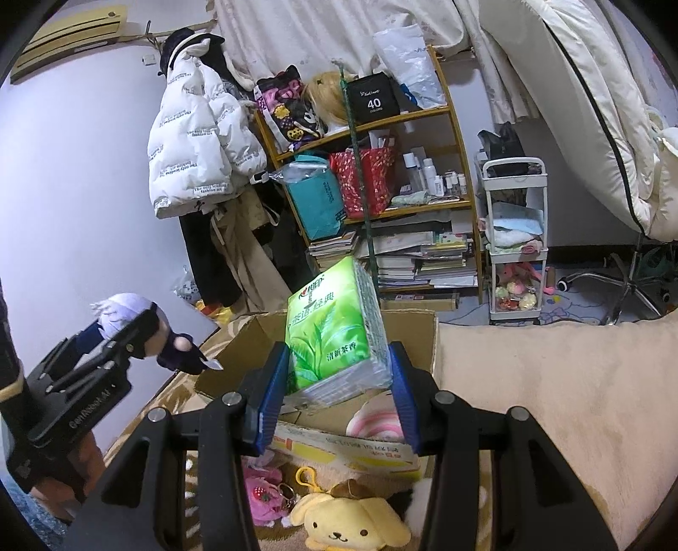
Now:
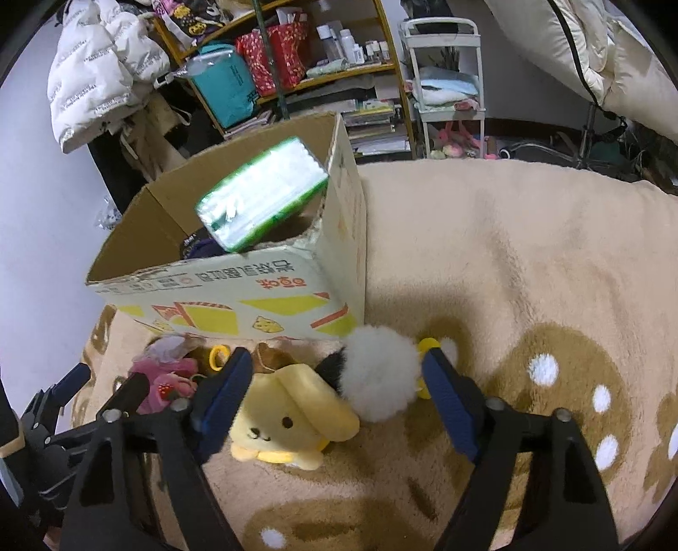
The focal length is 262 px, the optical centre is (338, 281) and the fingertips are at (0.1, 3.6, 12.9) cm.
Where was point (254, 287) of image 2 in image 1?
[365, 452]
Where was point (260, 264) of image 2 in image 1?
[380, 443]
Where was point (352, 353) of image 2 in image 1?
[417, 497]
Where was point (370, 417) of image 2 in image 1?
[418, 535]
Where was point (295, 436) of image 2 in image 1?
[367, 541]
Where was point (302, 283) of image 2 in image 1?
[399, 457]
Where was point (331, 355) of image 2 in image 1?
[400, 493]
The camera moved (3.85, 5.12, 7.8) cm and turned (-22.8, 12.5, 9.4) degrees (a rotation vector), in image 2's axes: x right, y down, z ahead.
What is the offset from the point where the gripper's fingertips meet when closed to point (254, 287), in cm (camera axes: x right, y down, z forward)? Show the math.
Match in image 1: (365, 452)
Lens distortion: too large to triangulate
Depth ~ 13.4 cm
Right of the camera = (x - centre x) * depth / focal length = (254 - 338) * 13.4 / 262 = -4.3 cm
Down from the camera = (y - centre y) * depth / focal length = (287 - 281) * 13.4 / 262 = 0.3 cm
Offset = (right, down, depth) - fingertips = (-4.3, 0.3, 13.4) - (0.1, 3.6, 12.9) = (-4.4, -3.3, 0.5) cm
Would the fingertips close on that exact spot? no
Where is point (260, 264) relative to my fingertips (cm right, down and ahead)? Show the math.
Match in image 1: (380, 443)
Lens distortion: too large to triangulate
Depth ~ 11.5 cm
Right of the camera = (x - centre x) * depth / focal length = (260 - 338) * 11.5 / 262 = -3.4 cm
Down from the camera = (y - centre y) * depth / focal length = (264 - 281) * 11.5 / 262 = -0.7 cm
Offset = (right, down, depth) - fingertips = (-3.4, -0.7, 11.5) - (0.1, 3.6, 12.9) = (-3.5, -4.3, -1.4) cm
Would the fingertips close on that exact spot? no
